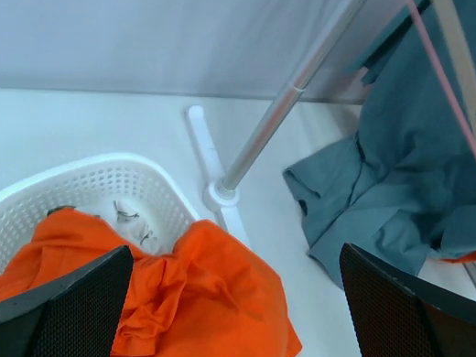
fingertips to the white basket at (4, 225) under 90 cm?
yes
